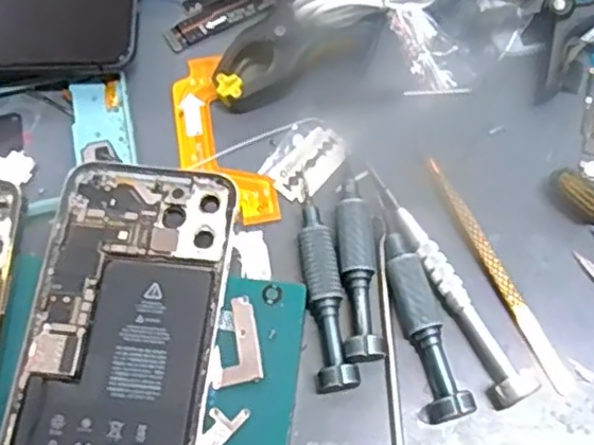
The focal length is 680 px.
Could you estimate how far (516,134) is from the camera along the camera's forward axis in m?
0.340

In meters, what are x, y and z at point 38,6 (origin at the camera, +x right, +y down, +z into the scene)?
(-0.199, -0.166, 0.539)

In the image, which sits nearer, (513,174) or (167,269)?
(167,269)

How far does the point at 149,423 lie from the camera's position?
275 mm

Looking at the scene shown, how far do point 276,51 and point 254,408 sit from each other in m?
0.172

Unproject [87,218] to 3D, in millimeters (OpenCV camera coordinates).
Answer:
(-92, -2, 308)

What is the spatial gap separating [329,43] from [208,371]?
17.3 centimetres

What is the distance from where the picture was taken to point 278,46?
340 mm

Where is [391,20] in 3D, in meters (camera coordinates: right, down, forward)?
(0.049, -0.105, 0.351)

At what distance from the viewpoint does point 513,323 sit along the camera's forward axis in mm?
303

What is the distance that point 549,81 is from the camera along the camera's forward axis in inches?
13.11

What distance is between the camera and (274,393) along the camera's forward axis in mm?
282

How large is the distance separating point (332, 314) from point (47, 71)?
7.55 inches

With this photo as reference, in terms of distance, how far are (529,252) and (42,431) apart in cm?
22.4

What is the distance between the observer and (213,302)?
11.51 inches

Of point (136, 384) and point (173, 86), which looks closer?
point (136, 384)

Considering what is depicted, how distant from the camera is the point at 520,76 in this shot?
34.6 cm

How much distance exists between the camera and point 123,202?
0.314m

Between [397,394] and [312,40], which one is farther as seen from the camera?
[312,40]

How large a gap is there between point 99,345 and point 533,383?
0.591 ft

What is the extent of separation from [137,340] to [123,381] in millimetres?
17
